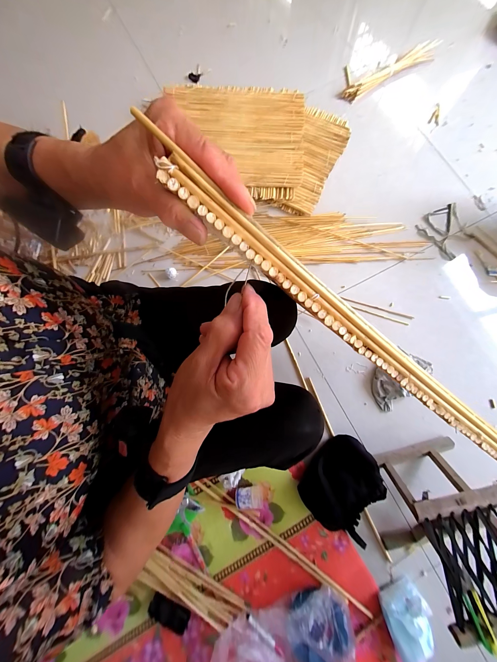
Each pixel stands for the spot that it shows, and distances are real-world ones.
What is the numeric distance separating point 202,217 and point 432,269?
92.3cm

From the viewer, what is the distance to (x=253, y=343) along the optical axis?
16.1cm

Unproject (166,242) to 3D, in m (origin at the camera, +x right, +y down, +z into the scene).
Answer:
(-0.298, -0.323, 0.865)

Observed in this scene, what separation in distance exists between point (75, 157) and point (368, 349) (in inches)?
11.49

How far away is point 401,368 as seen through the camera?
20.8 cm

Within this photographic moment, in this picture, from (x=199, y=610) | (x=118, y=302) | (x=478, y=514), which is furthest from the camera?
(x=199, y=610)

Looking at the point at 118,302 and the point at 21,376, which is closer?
the point at 21,376

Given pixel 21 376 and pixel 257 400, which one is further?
pixel 21 376

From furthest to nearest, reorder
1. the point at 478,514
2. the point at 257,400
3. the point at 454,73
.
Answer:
the point at 454,73 → the point at 478,514 → the point at 257,400

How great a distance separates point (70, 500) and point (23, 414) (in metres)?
0.094

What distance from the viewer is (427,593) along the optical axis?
61.5 centimetres

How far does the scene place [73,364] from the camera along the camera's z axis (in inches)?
9.20

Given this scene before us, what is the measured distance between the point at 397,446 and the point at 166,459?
2.435 ft

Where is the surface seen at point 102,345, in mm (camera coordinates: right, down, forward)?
(-164, 17, 267)

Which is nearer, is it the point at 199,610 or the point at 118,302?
the point at 118,302

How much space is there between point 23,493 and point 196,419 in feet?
0.503

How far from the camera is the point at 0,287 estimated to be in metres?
0.196

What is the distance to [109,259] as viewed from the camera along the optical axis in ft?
2.684

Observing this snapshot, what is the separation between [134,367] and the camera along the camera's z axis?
0.333 m

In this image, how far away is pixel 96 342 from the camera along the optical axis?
0.261 meters

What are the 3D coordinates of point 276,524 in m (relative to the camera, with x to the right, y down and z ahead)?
(0.080, 0.561, 0.689)

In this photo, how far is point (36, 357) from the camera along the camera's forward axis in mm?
205

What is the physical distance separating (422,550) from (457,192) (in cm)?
116.1
